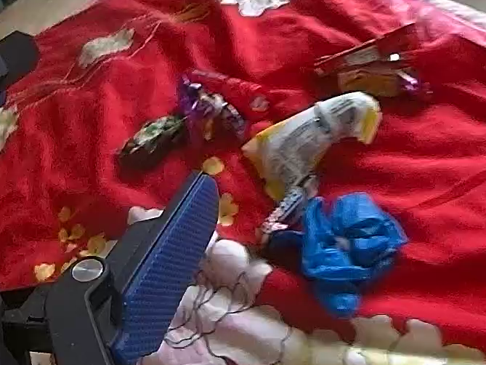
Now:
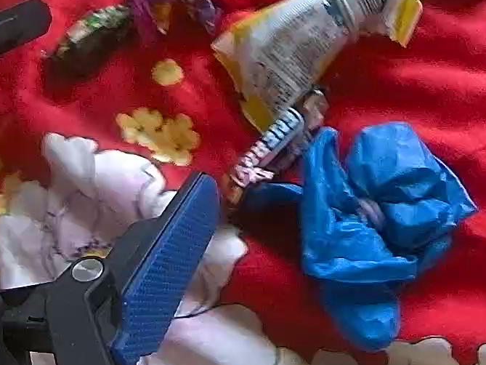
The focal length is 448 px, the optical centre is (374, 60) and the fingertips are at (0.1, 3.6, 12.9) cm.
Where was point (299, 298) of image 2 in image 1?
[301, 295]
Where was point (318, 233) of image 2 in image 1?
[311, 253]
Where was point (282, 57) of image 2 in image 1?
[289, 155]
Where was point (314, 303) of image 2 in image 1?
[310, 297]
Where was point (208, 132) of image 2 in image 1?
[243, 204]
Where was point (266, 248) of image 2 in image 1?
[282, 268]
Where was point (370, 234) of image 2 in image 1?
[342, 255]
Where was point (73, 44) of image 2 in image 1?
[140, 146]
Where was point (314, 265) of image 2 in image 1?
[308, 269]
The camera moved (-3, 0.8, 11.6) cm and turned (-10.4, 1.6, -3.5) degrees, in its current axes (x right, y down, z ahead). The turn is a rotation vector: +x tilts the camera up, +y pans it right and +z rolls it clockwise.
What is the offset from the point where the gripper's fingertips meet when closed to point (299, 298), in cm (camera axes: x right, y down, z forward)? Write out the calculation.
In image 1: (301, 295)
Lens distortion: too large to triangulate
Depth ≈ 13.7 cm
Right of the camera ≈ -2.6 cm
Down from the camera ≈ 8.2 cm
Offset = (right, down, depth) − fingertips = (-2.6, 8.2, 13.7) − (0.1, 3.6, 12.9) = (-2.7, 4.6, 0.8) cm
If I closed now, would that point be between the fingertips? no
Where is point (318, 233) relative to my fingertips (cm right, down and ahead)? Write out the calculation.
In image 1: (311, 253)
Lens distortion: too large to triangulate
Depth ≈ 13.0 cm
Right of the camera ≈ -1.7 cm
Down from the camera ≈ 5.3 cm
Offset = (right, down, depth) − fingertips = (-1.7, 5.3, 13.0) − (0.1, 3.6, 12.9) = (-1.8, 1.7, 0.1) cm
If I closed now, would that point be between the fingertips? maybe
